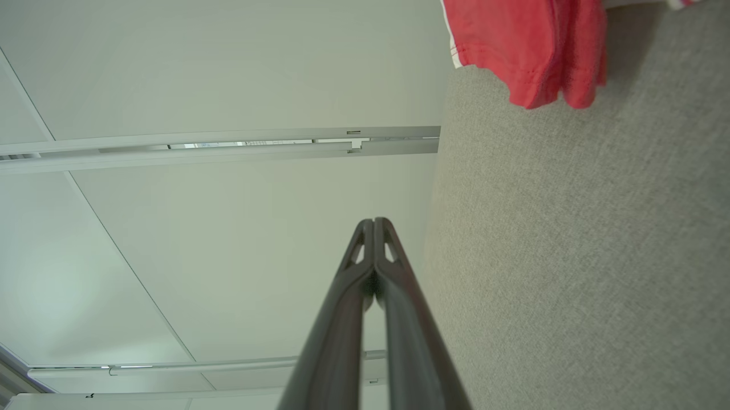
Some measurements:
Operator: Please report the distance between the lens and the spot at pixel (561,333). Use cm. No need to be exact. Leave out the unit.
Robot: 17
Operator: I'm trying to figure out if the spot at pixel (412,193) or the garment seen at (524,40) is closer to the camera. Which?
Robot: garment seen at (524,40)
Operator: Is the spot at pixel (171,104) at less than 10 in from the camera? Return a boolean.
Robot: false
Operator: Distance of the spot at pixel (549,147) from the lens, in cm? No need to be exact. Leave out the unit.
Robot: 17
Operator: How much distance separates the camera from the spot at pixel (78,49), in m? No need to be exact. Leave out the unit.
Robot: 0.55
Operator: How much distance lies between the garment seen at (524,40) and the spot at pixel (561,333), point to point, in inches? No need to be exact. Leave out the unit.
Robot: 7
